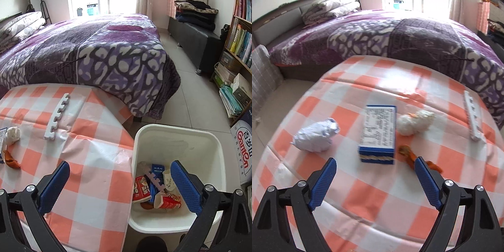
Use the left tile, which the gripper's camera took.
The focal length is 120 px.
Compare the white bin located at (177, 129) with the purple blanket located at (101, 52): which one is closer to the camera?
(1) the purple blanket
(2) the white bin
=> (2)
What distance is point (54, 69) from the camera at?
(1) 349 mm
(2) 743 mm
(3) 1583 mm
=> (1)
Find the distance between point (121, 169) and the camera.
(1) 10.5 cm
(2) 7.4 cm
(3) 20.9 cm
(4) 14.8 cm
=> (3)
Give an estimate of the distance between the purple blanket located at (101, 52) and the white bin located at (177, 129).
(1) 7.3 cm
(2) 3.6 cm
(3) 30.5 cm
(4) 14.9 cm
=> (3)
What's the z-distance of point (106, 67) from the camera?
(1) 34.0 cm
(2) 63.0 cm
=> (1)
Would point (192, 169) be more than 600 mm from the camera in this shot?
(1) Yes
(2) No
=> (2)
